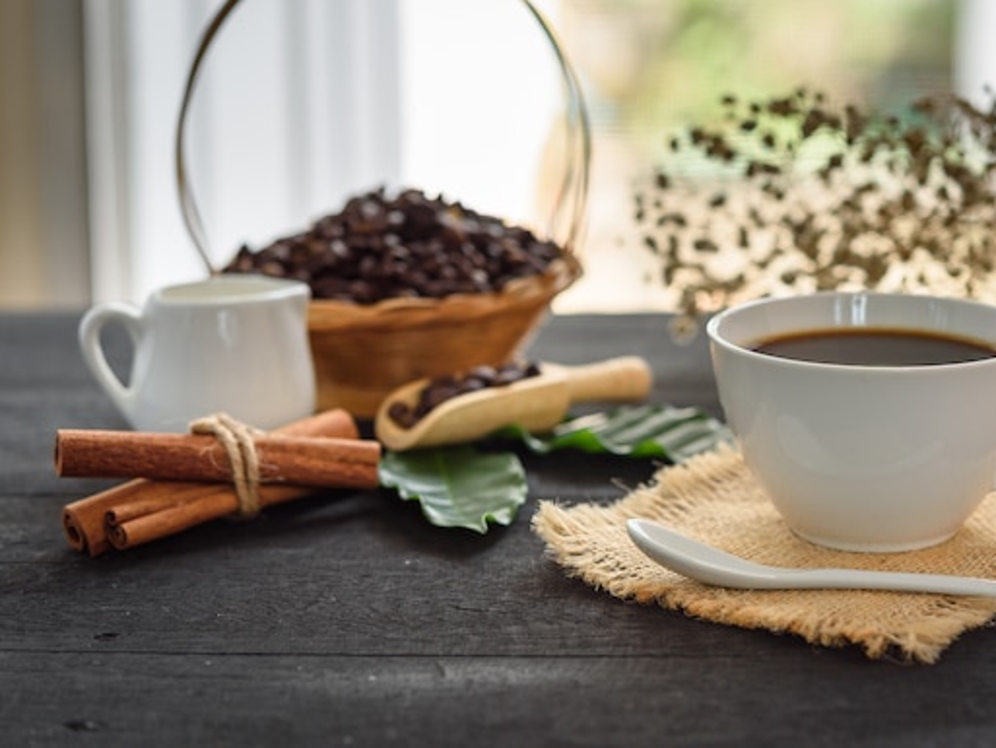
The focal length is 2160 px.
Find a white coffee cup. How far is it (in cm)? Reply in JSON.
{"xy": [896, 414], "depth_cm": 57.0}
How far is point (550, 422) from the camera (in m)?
0.729
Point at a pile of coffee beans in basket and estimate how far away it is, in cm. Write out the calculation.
Position in the image: (402, 251)
Endpoints: (235, 255), (558, 247)
Span in the image = √((558 − 235)² + (255 − 247)²) = 323 px
Physical span ≈ 11.6 cm
Depth = focal length × physical span ÷ span in the image = 2160 × 11.6 ÷ 323 = 77.6 cm
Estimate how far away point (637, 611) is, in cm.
56.7
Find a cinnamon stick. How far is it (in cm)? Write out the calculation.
Position in the image: (214, 457)
Endpoints: (55, 453), (377, 465)
Span in the image = √((377 − 55)² + (465 − 453)²) = 322 px
Physical span ≈ 9.6 cm
Depth = focal length × physical span ÷ span in the image = 2160 × 9.6 ÷ 322 = 64.4 cm
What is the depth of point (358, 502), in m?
0.663
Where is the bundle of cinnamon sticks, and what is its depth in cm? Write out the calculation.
Position in the image: (202, 476)
Endpoints: (66, 508), (377, 449)
Span in the image = √((377 − 66)² + (508 − 449)²) = 317 px
Physical span ≈ 9.3 cm
Depth = focal length × physical span ÷ span in the image = 2160 × 9.3 ÷ 317 = 63.4 cm
